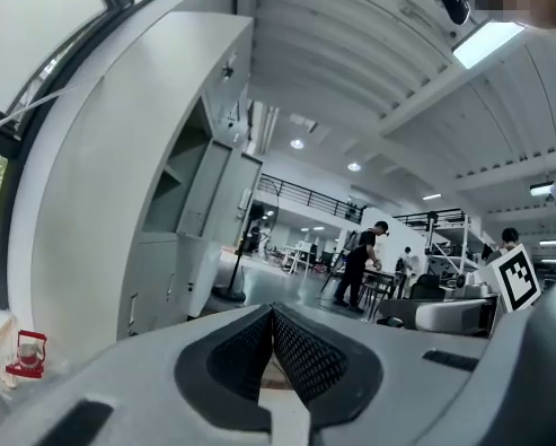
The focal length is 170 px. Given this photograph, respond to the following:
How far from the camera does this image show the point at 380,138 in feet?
6.556

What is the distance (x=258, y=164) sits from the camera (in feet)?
2.451

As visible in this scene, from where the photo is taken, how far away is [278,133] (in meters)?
3.752

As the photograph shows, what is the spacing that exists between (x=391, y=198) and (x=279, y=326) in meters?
4.854

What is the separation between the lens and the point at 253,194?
0.736 metres

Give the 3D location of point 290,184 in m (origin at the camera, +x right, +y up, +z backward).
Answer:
(0.310, 0.940, -4.115)

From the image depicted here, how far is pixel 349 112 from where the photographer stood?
191.8 cm

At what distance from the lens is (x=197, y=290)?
1166mm

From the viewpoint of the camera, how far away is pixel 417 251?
4186mm

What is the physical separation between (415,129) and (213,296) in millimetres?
3253

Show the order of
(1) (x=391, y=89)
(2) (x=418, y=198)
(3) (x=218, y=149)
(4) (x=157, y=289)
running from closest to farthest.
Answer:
(4) (x=157, y=289)
(3) (x=218, y=149)
(1) (x=391, y=89)
(2) (x=418, y=198)

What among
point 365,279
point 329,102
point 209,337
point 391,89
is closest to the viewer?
point 209,337

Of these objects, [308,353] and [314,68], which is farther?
[314,68]

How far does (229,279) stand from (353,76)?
9.949ft

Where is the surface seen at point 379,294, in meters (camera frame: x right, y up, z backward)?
(1.838, -1.281, -2.741)

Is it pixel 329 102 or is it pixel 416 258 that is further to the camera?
pixel 416 258

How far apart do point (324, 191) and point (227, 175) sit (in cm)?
386.2

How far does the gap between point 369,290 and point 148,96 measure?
377.4cm

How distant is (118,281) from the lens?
11.74 inches

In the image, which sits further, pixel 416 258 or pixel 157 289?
pixel 416 258

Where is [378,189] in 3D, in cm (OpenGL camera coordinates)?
(247.3, 81.7, -385.8)

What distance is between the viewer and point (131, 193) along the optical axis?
319 millimetres

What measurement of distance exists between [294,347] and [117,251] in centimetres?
44.4
